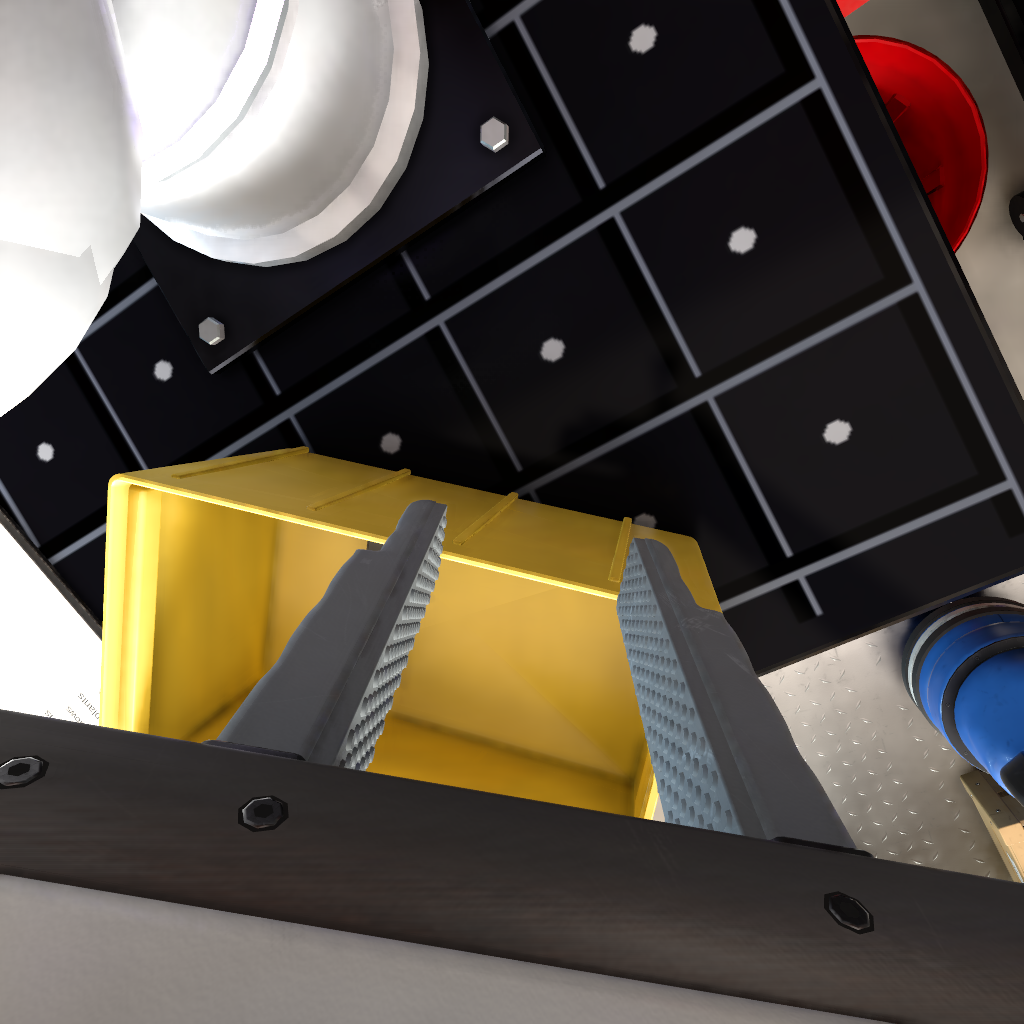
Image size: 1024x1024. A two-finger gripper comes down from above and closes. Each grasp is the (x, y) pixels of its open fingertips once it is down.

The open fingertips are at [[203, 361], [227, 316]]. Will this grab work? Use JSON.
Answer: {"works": false, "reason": "slips"}

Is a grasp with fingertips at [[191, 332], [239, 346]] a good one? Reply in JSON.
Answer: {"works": true}

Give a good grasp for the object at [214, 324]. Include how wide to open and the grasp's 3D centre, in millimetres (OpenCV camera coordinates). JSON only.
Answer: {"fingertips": [[188, 326], [244, 335]], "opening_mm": 33, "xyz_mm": [-157, -96, 366]}

